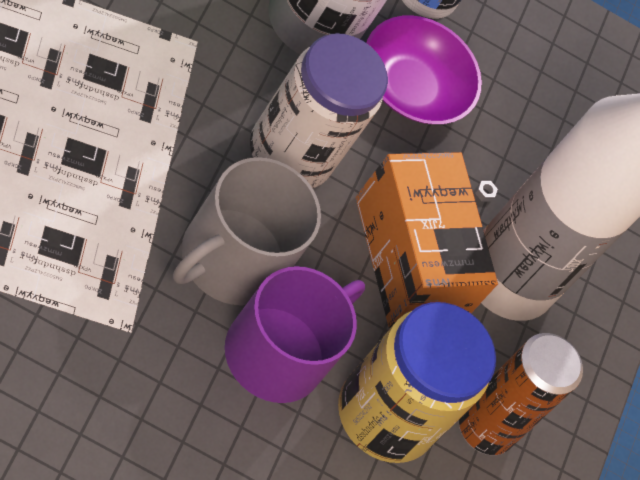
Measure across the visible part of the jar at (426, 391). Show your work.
Physical size ≈ 8.6 cm
Edge pixels: (378, 343), (456, 421)
Apparent size = √((456 − 378)² + (421 − 343)²) = 110 px
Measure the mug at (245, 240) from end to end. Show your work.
Physical size ≈ 12.4 cm
Edge pixels: (210, 295), (292, 168)
Apparent size = √((292 − 210)² + (295 − 168)²) = 151 px
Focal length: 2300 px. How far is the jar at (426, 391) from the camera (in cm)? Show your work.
Depth = focal length × physical size / apparent size = 2300 × 8.6 / 110 = 179.8 cm
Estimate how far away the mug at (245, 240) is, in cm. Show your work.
Depth = focal length × physical size / apparent size = 2300 × 12.4 / 151 = 188.9 cm
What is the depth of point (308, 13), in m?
1.99
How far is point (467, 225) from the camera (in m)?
1.92
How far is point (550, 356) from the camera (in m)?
1.81
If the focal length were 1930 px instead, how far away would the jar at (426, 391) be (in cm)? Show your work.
Depth = focal length × physical size / apparent size = 1930 × 8.6 / 110 = 150.9 cm
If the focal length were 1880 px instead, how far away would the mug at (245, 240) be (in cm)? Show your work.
Depth = focal length × physical size / apparent size = 1880 × 12.4 / 151 = 154.4 cm
